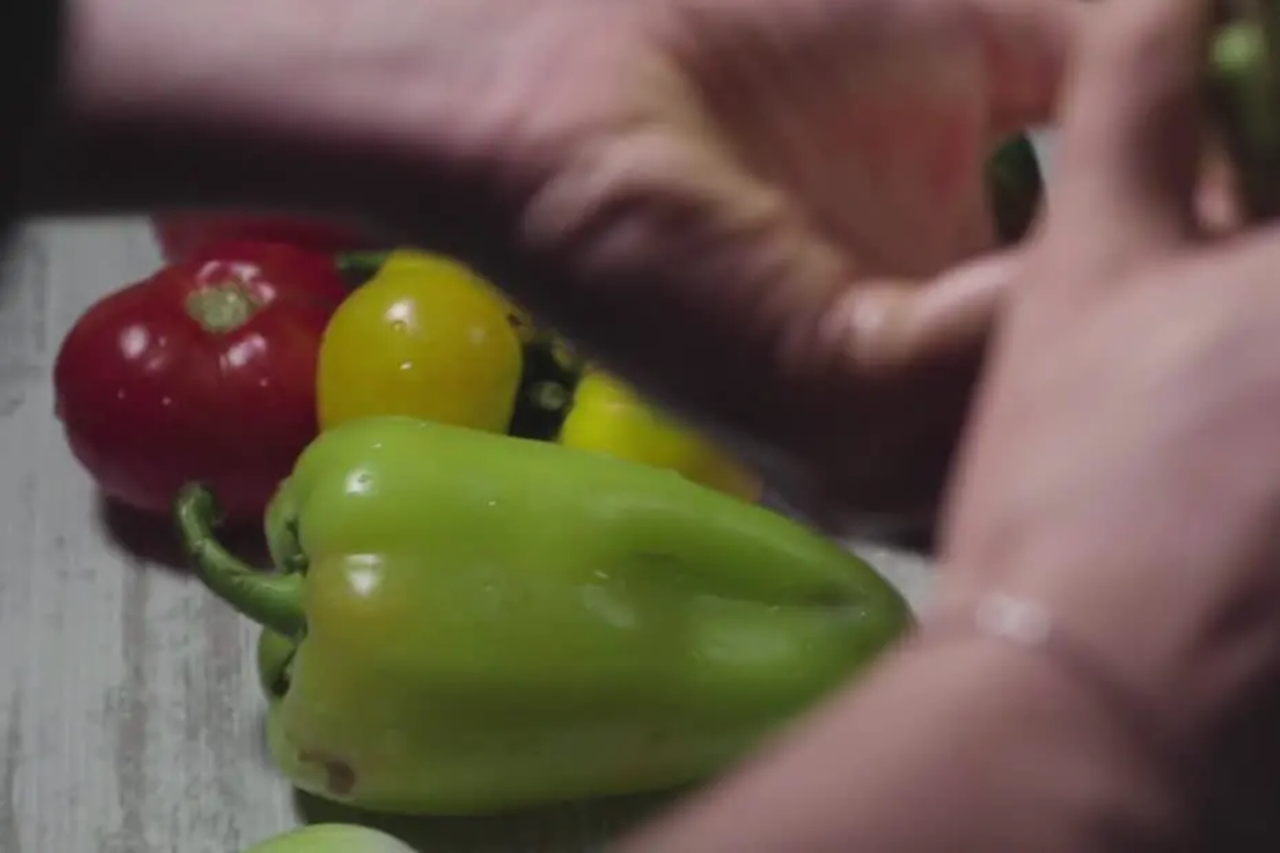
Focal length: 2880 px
> What's the real length of the green vegetable at (530, 619), longest dimension?
14.5 cm, roughly.
> In the real world, how wide is the green vegetable at (530, 619)?
Around 7.5 cm across.
> From where this photo was taken, how far away is the green vegetable at (530, 619)?
The camera is 58.8 cm from the green vegetable at (530, 619).
